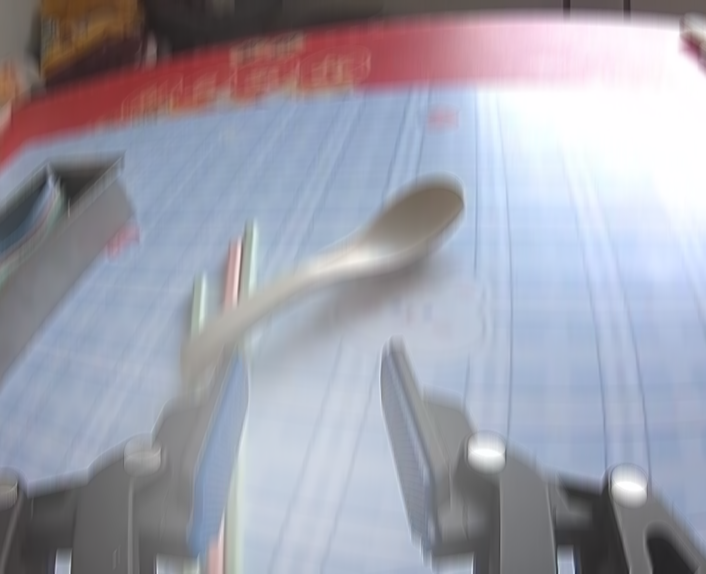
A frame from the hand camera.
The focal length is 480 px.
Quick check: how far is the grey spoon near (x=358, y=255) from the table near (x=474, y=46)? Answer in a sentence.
The vector from the grey spoon near (x=358, y=255) to the table near (x=474, y=46) has a length of 0.311 metres.
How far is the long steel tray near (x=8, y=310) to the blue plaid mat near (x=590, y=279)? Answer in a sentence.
The distance from the long steel tray near (x=8, y=310) to the blue plaid mat near (x=590, y=279) is 0.282 metres.
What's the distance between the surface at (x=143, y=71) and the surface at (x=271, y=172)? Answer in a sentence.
A straight line from the surface at (x=143, y=71) to the surface at (x=271, y=172) would be 0.437 metres long.
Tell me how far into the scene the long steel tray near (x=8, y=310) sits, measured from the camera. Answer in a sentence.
Judging by eye, the long steel tray near (x=8, y=310) is 0.203 metres from the camera.
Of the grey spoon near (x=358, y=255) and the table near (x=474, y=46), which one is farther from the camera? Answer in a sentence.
Of the table near (x=474, y=46) and the grey spoon near (x=358, y=255), the camera is farther from the table.
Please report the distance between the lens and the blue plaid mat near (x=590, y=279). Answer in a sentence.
The camera is separated from the blue plaid mat near (x=590, y=279) by 0.190 metres.
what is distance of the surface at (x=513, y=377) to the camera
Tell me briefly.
The depth at the surface at (x=513, y=377) is 0.167 metres.
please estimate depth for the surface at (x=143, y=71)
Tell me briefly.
The depth at the surface at (x=143, y=71) is 0.582 metres.
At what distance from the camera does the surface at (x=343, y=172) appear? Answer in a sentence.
The picture puts the surface at (x=343, y=172) at a depth of 0.283 metres.
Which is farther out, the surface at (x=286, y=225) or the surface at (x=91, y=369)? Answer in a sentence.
Comparing how far the surface at (x=286, y=225) and the surface at (x=91, y=369) are from the camera, the farther is the surface at (x=286, y=225).
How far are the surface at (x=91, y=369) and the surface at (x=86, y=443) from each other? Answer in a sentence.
The direct distance between the surface at (x=91, y=369) and the surface at (x=86, y=443) works out to 0.043 metres.
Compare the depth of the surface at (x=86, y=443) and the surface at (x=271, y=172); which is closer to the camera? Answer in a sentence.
Weighing the surface at (x=86, y=443) against the surface at (x=271, y=172) for camera distance, the nearer is the surface at (x=86, y=443).
